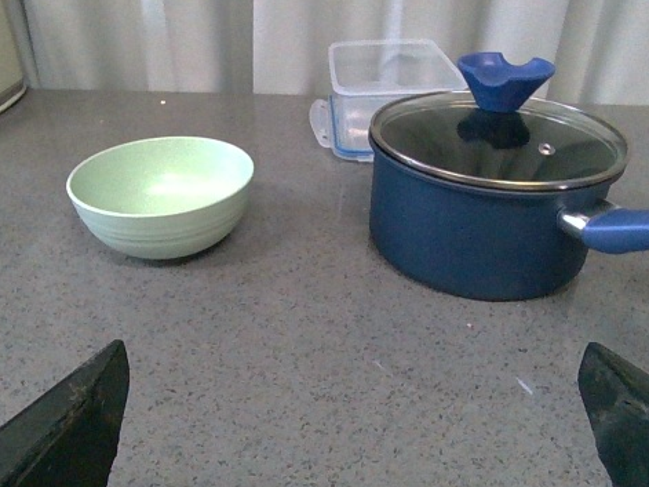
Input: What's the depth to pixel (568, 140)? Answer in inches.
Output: 14.3 inches
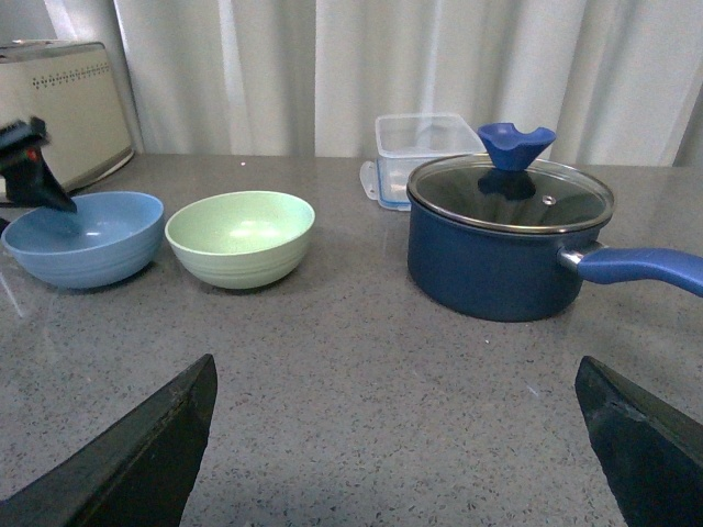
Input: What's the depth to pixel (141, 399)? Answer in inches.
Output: 11.5 inches
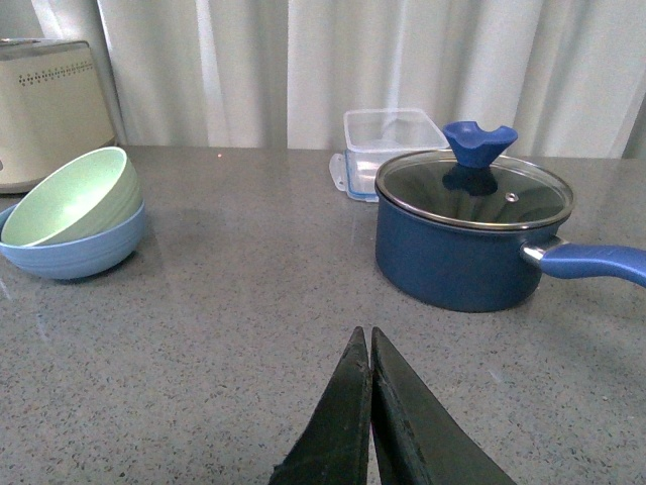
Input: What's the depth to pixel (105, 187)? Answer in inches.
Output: 17.0 inches
